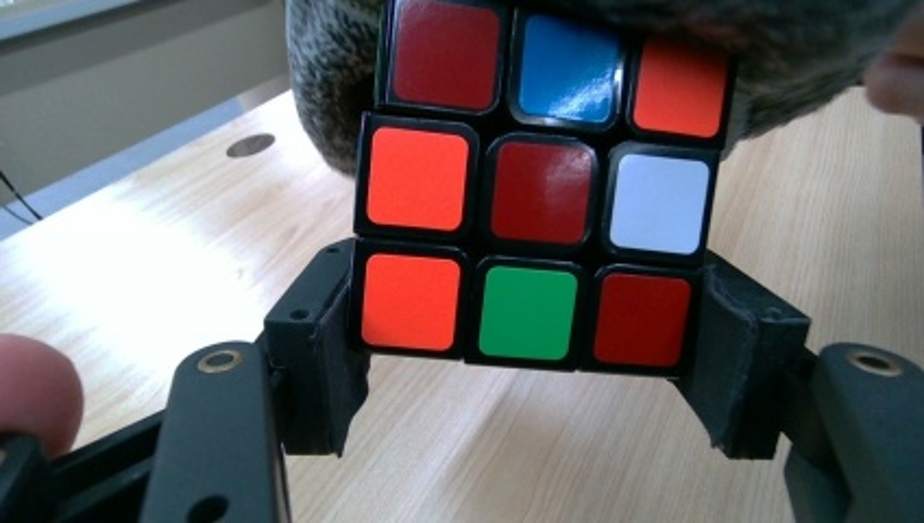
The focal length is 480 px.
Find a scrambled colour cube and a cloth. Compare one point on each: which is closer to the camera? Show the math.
Scrambled colour cube: at (539, 184), depth ≈ 7.9 cm
Cloth: at (330, 90), depth ≈ 11.7 cm
Depths: 7.9 < 11.7
Answer: scrambled colour cube
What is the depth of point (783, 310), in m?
0.073
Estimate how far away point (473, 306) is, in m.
0.082
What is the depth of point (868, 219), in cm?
26.5
